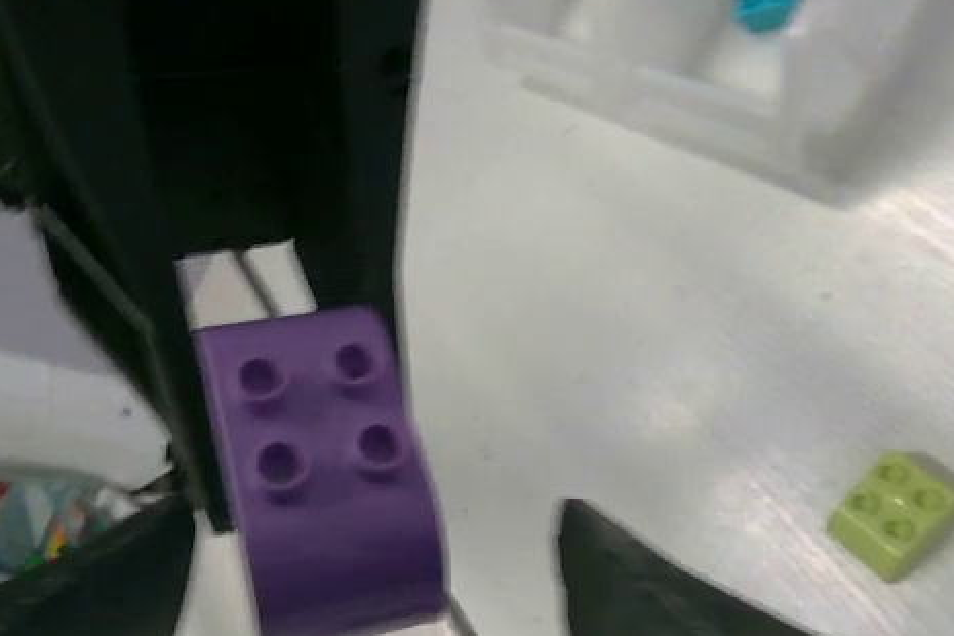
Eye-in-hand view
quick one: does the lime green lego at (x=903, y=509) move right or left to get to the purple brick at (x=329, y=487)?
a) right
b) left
b
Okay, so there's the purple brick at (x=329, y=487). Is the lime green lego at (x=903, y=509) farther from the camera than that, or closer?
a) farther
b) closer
a
